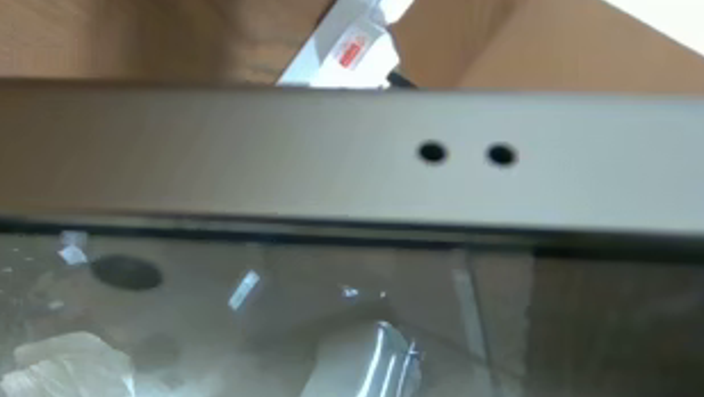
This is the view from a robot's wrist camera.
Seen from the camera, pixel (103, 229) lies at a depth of 44 mm.
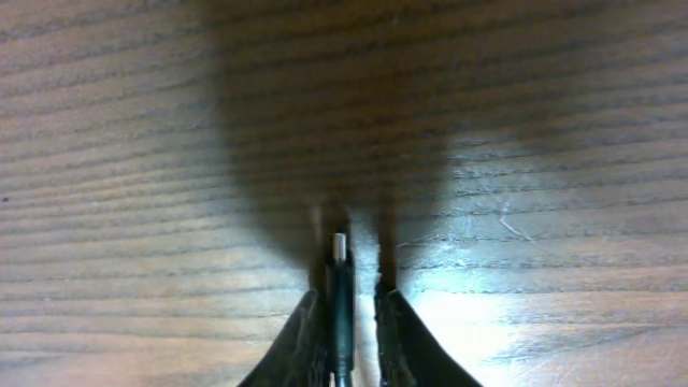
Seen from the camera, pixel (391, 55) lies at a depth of 63 mm.
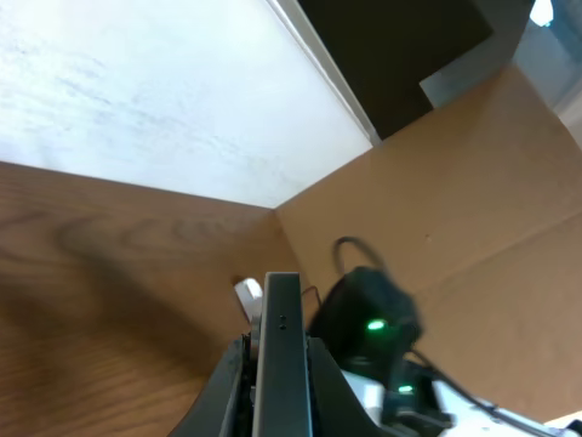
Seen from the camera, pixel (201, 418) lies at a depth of 60 mm.
